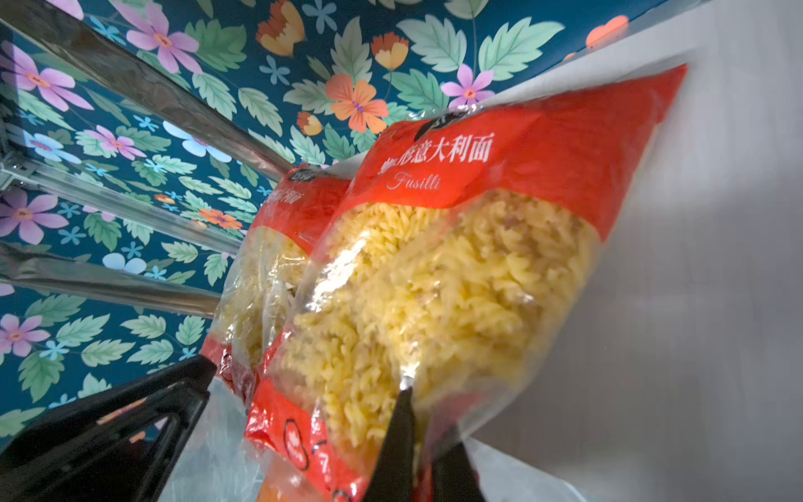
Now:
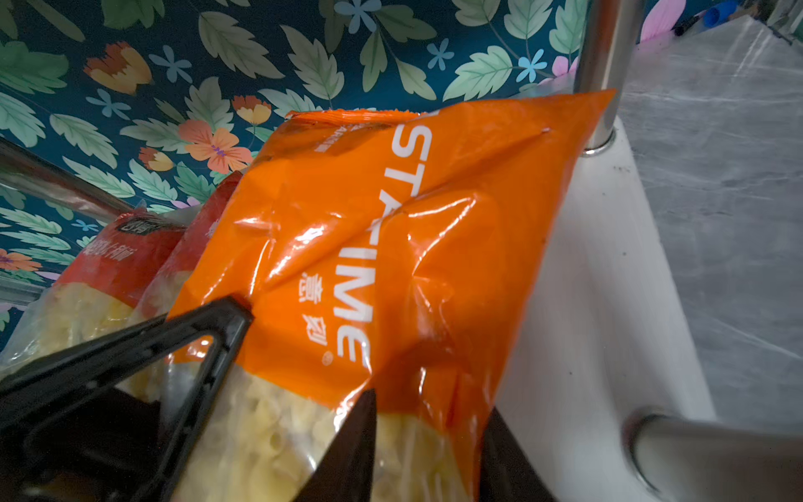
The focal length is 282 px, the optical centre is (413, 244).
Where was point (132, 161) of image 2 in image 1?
[292, 127]
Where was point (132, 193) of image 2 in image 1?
[293, 159]
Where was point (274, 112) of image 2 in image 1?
[411, 49]
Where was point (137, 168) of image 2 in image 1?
[296, 134]
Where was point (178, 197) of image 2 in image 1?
[326, 161]
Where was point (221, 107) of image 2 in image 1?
[362, 54]
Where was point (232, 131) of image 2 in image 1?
[371, 81]
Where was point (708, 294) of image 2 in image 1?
out of view
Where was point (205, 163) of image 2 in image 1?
[346, 123]
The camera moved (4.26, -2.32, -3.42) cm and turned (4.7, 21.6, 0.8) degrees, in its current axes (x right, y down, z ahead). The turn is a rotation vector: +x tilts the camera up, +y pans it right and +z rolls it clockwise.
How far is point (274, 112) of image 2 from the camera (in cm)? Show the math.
Same point in image 1: (411, 49)
Lens distortion: small, but non-square pixels can throw off triangulation
Estimated depth ≈ 30.6 cm
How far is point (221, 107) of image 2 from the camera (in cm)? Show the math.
Same point in image 1: (362, 54)
Lens distortion: small, but non-square pixels can throw off triangulation
Estimated depth ≈ 29.6 cm
